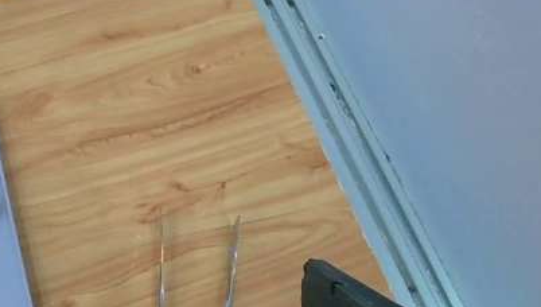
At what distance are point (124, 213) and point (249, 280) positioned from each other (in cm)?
12.2

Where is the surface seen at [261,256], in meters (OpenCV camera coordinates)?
(-0.009, 0.088, 0.497)

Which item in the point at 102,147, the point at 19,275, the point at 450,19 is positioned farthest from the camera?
the point at 102,147

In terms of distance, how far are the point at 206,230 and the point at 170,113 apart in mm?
120

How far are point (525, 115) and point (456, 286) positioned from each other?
0.566ft

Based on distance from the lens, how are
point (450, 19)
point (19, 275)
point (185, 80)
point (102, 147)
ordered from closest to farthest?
1. point (19, 275)
2. point (450, 19)
3. point (102, 147)
4. point (185, 80)

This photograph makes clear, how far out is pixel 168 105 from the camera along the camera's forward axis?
1.791ft

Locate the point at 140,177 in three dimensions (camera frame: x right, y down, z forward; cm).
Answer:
(-11.7, 2.1, 50.8)

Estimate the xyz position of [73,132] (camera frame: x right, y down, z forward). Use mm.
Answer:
(-181, -20, 514)

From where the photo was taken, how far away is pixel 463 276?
52.8 centimetres

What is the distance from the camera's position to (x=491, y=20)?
436 mm

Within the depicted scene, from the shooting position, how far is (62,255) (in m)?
0.46

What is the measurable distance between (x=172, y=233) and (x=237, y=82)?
16.6cm

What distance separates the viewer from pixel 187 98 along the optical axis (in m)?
0.55

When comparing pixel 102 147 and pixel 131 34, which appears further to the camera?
pixel 131 34

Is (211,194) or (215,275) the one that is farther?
(211,194)

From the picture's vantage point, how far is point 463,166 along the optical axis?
502mm

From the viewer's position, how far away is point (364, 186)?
551 millimetres

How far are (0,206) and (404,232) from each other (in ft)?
1.17

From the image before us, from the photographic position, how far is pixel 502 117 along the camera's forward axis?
452 millimetres

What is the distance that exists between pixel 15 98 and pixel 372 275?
35.9 centimetres

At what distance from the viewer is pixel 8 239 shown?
45.6cm

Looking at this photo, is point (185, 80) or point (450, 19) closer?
point (450, 19)
